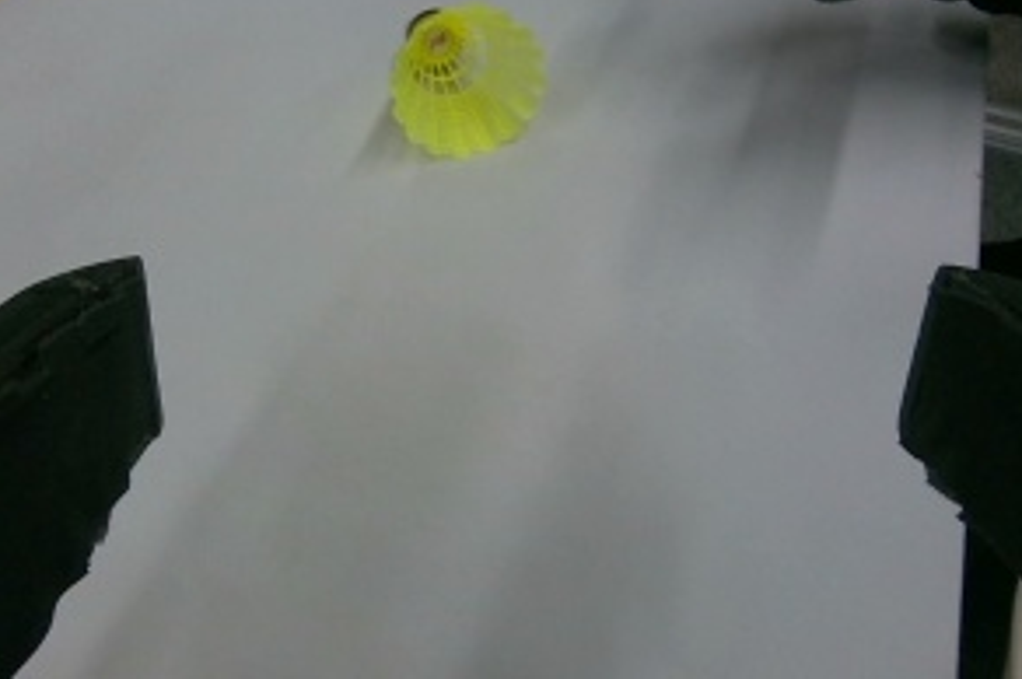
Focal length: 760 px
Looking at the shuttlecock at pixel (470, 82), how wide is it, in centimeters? 6.5 centimeters.
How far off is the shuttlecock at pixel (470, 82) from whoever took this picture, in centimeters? 32.0 centimeters.
